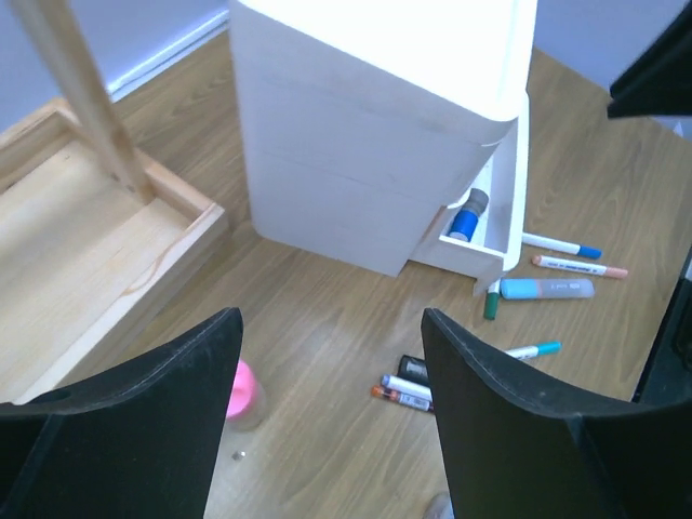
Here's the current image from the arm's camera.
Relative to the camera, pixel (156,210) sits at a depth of 470 mm.
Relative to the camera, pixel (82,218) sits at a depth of 453 mm.
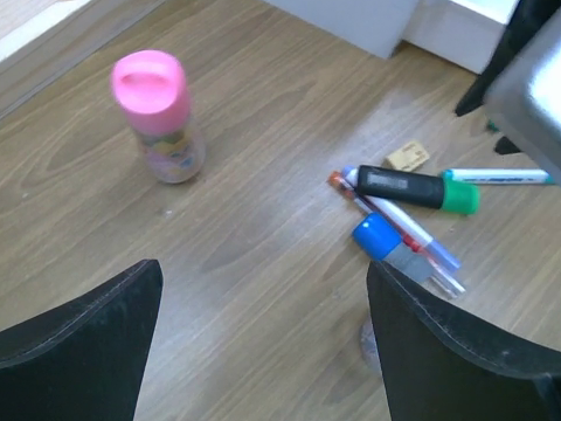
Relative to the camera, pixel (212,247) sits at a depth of 363 mm.
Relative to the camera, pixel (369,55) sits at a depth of 423 mm.
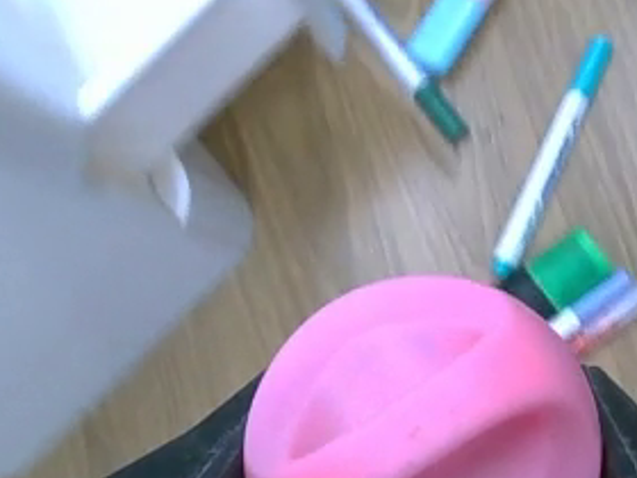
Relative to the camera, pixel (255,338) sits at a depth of 448 mm.
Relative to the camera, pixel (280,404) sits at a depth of 99 mm.
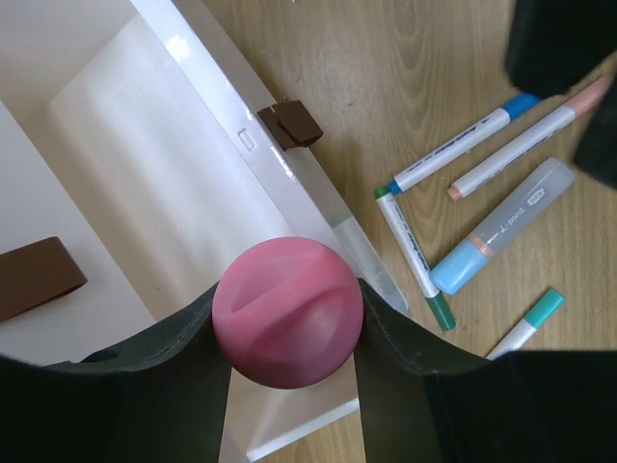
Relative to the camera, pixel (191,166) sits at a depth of 225 mm.
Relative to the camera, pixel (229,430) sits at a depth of 186 mm.
